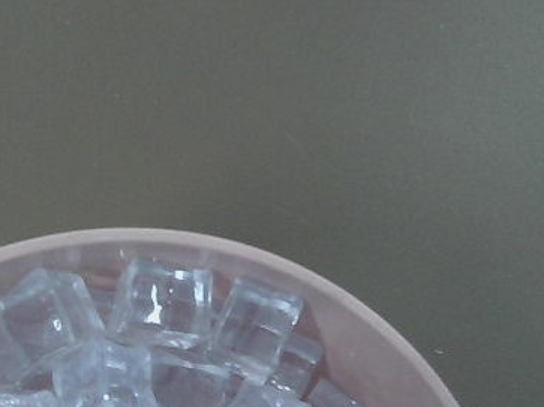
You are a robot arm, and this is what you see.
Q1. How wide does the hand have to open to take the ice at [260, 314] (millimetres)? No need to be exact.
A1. approximately 20 mm

